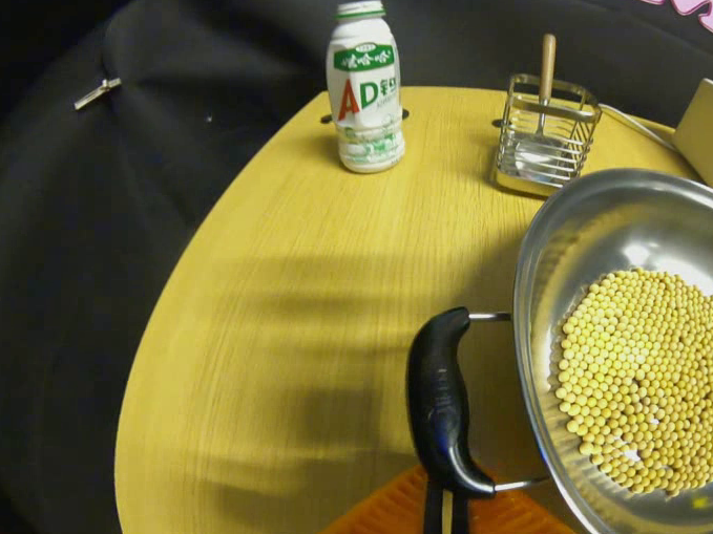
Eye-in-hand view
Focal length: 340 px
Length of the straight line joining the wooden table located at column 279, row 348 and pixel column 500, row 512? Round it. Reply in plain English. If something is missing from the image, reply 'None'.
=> They're about 16cm apart.
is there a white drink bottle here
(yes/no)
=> yes
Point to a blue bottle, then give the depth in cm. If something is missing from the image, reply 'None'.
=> None
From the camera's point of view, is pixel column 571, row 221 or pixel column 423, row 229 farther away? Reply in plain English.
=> My answer is pixel column 423, row 229.
